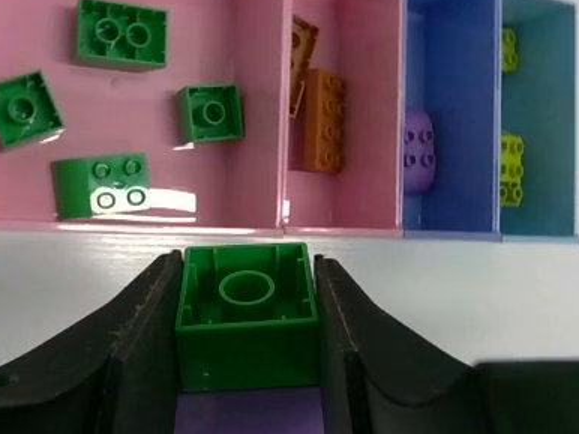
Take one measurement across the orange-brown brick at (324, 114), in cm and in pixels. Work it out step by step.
Actual size ≈ 6.4 cm
Endpoints: (324, 69), (324, 171)
Size in pixels = 171 - 69 = 102 px
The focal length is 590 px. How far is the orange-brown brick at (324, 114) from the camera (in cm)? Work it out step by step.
Distance from the camera = focal length * actual size / size in pixels = 590 * 6.4 / 102 = 37.0 cm
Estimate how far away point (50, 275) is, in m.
0.317
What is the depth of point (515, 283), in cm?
46.4
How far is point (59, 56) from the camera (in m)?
0.322
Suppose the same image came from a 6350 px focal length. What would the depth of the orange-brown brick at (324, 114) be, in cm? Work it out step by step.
Distance from the camera = focal length * actual size / size in pixels = 6350 * 6.4 / 102 = 398.4 cm
